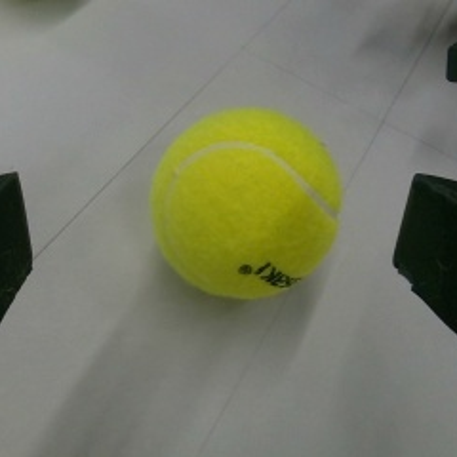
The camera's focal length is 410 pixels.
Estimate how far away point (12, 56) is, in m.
0.221
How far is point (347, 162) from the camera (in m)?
0.212
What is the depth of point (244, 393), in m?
0.148
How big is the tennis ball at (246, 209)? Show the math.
Actual span ~ 6.1 cm
Edges: (246, 109), (246, 298)
Span in the image = 298 - 109 = 189 px
